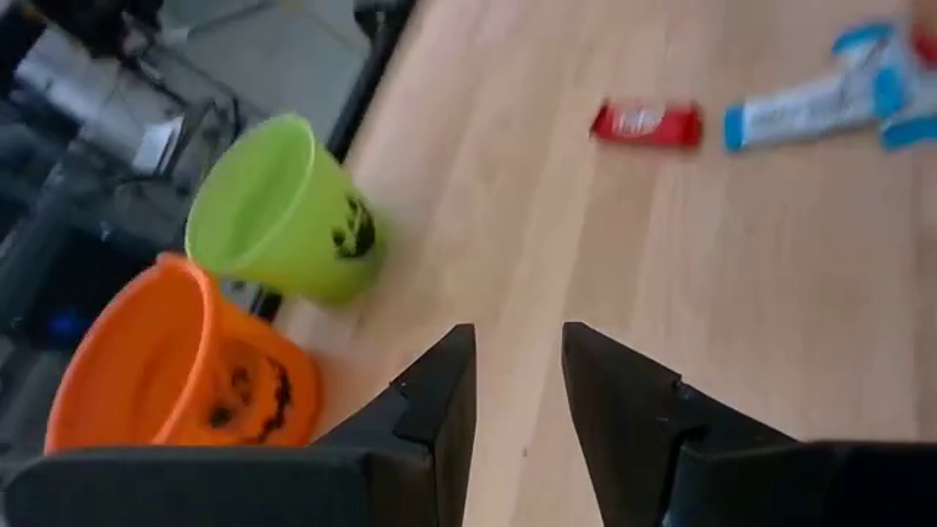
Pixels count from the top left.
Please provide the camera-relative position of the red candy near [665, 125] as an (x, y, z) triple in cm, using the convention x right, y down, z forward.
(14.2, -10.4, 34.6)
